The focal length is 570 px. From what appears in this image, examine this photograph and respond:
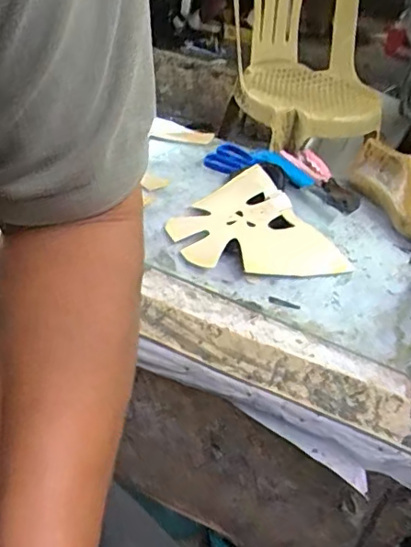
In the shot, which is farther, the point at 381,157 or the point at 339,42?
the point at 339,42

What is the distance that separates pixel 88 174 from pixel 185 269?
0.436m

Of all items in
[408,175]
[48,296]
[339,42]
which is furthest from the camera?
[339,42]

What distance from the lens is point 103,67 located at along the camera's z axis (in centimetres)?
25.7

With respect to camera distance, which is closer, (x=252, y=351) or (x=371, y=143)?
(x=252, y=351)

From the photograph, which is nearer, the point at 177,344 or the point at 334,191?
the point at 177,344

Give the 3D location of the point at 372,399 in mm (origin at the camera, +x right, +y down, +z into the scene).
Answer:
(166, 125, 565)

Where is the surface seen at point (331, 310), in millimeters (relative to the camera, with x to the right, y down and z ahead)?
(151, 45, 685)

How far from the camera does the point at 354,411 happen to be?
0.554 meters

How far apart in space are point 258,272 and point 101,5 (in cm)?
50.4

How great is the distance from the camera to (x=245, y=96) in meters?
1.408

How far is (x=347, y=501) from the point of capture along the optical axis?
61.8 centimetres

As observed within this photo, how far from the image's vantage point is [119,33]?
256 mm

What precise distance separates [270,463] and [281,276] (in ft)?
0.742

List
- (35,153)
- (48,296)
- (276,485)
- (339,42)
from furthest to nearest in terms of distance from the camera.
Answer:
1. (339,42)
2. (276,485)
3. (48,296)
4. (35,153)

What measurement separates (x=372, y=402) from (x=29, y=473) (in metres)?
0.386

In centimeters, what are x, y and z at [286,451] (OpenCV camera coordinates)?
(9.1, 20.1, 64.0)

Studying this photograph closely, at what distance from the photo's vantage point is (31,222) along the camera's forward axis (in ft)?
1.025

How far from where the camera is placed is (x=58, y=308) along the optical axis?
0.973ft

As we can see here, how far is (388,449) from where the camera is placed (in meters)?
0.538

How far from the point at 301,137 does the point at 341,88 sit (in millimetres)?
231

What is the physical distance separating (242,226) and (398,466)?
1.165 ft

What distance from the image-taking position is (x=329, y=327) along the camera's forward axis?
26.03 inches
